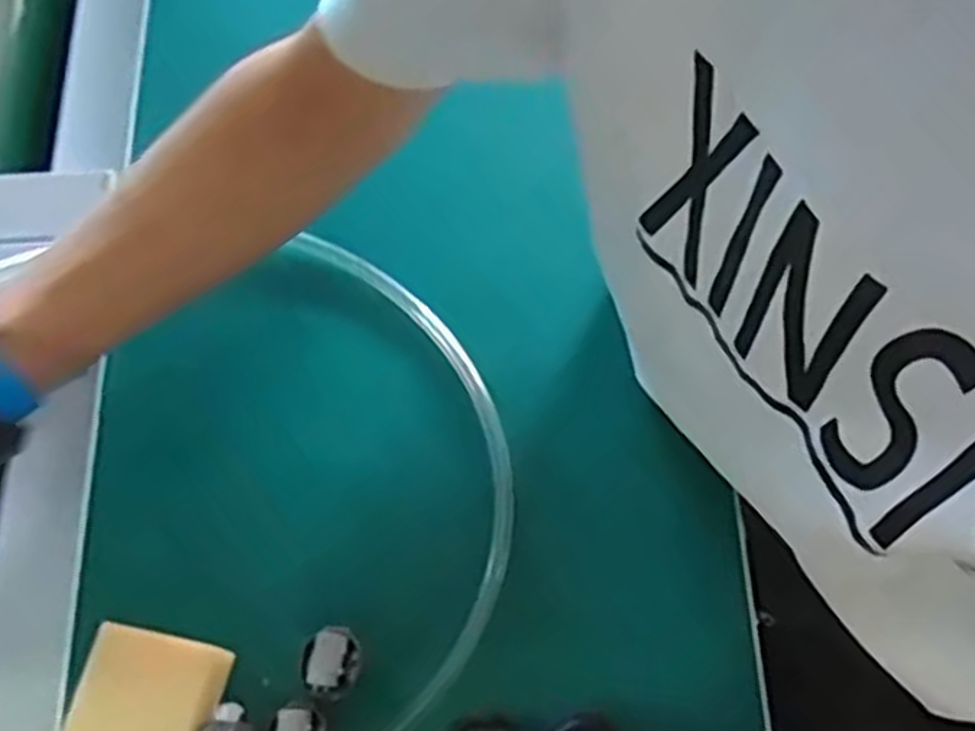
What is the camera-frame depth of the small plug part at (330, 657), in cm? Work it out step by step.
Edges: (332, 625), (331, 699)
Physical size parallel to the image plane: about 3.1 cm
Apparent size = sqrt((332 - 331)^2 + (699 - 625)^2) = 74 px
Focal length: about 980 px
Depth = focal length * physical size / apparent size = 980 * 3.1 / 74 = 41.1 cm
